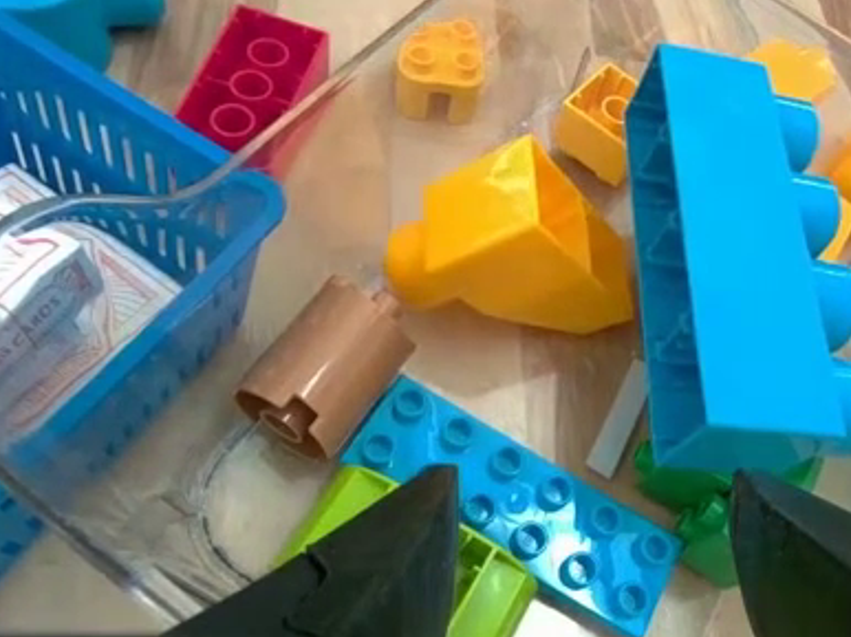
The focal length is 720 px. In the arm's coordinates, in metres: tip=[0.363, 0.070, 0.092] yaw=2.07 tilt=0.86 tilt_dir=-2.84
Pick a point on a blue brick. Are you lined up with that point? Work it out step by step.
Blue brick: at (600, 556)
Spot straight below the gripper: (498, 596)
Error right in the picture ~ 0.031 m
Error up in the picture ~ 0.015 m
Picture right, in the arm's axes = (cos(yaw), sin(yaw)) = (cos(2.07), sin(2.07)) = (-0.479, 0.878)
Picture up, in the arm's axes = (-sin(yaw), cos(yaw)) = (-0.878, -0.479)
Move = error right * picture right + error up * picture up = 0.031 * (-0.479, 0.878) + 0.015 * (-0.878, -0.479) = (-0.028, 0.020) m
Target = tip + move = (0.363, 0.070) + (-0.028, 0.020) = (0.335, 0.090) m
Distance to move = sqrt((-0.028)**2 + 0.020**2) = 0.034 m
Lined up (within 0.02 m)? 0.034 >= 0.02, so no
